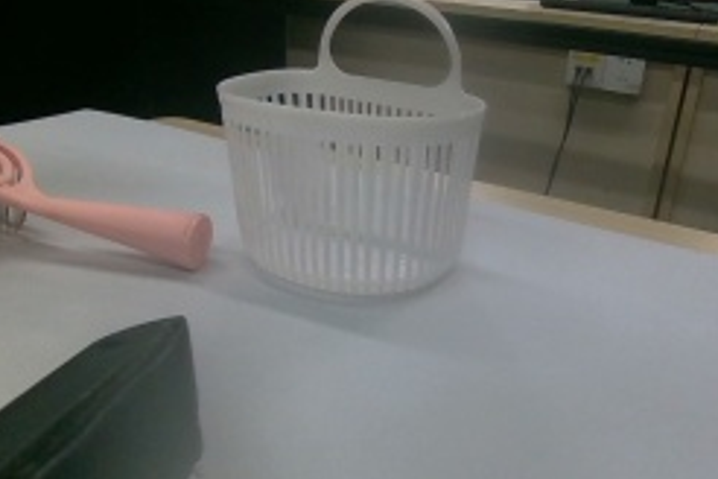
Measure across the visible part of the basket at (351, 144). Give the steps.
Physical size ≈ 12.6 cm
Opposite edges: (233, 165), (481, 128)
Apparent size = √((481 − 233)² + (165 − 128)²) = 251 px
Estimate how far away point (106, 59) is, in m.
1.13
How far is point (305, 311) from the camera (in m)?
0.32
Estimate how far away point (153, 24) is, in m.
1.23
